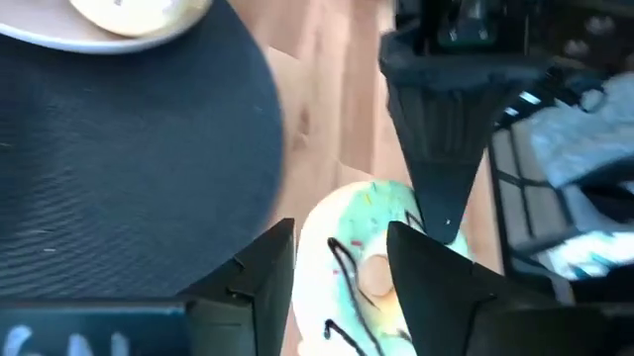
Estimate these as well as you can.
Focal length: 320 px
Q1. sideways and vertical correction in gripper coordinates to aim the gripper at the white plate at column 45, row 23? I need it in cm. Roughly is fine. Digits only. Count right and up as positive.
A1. (-19, 8)

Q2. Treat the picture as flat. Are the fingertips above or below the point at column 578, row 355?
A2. above

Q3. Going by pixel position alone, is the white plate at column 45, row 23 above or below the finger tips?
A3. above

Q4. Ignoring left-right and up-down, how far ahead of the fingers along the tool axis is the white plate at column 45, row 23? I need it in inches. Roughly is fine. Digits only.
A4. 5

